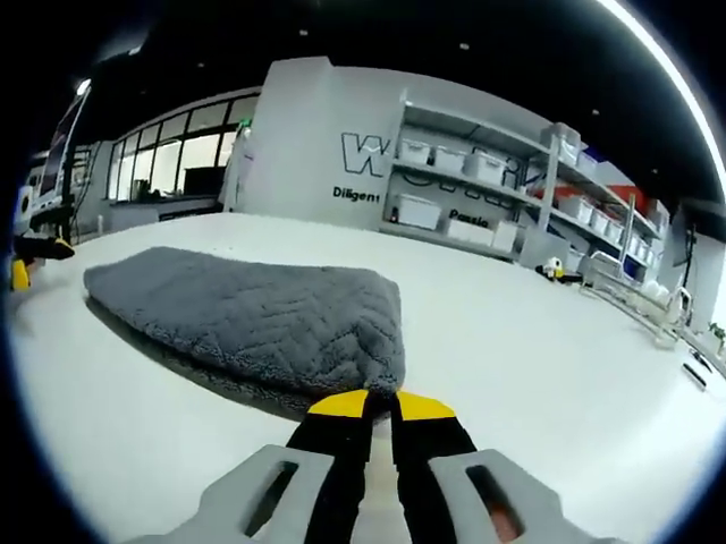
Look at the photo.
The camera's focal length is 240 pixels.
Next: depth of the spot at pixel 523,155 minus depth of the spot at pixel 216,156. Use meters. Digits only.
-0.7
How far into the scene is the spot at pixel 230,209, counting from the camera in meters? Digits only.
2.1
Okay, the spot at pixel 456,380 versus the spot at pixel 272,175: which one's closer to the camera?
spot at pixel 456,380
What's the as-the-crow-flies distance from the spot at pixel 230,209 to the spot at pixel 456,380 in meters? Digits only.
2.7
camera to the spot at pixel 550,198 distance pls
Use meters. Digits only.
1.7
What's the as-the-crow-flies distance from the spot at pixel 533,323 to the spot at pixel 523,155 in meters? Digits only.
2.7
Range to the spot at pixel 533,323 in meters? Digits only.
0.3
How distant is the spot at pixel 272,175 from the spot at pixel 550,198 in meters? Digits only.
2.9
